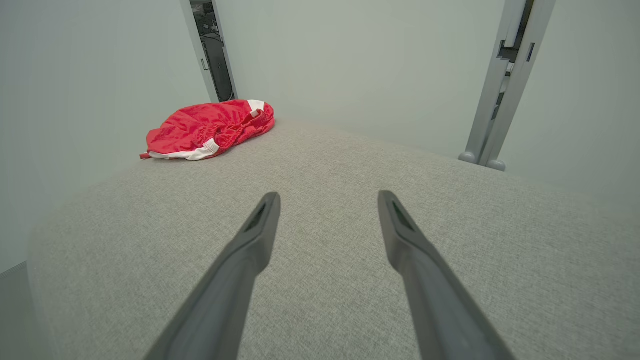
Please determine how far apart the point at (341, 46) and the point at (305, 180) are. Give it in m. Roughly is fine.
Straight line: 0.54 meters.
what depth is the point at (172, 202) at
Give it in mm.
Its depth is about 332 millimeters.
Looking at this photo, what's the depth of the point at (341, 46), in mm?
Approximately 714 millimeters.
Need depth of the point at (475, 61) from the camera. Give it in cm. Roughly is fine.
I'd say 54 centimeters.
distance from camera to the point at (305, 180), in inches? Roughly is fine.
The camera is 13 inches from the point at (305, 180).
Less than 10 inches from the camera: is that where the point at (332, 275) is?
yep
